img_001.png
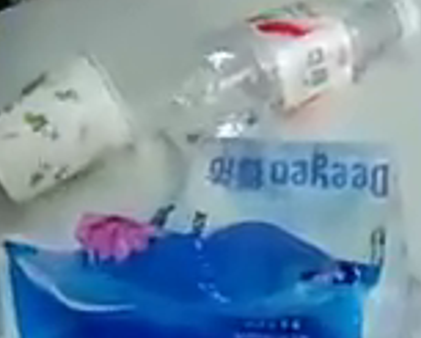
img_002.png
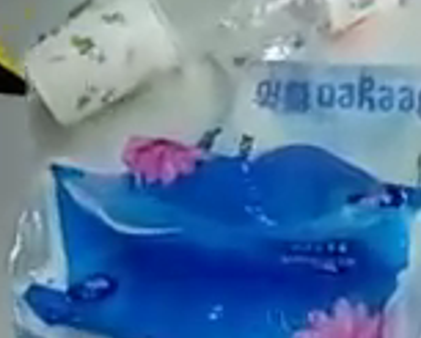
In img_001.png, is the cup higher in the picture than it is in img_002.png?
no
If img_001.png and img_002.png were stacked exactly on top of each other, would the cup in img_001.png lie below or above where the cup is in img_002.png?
below
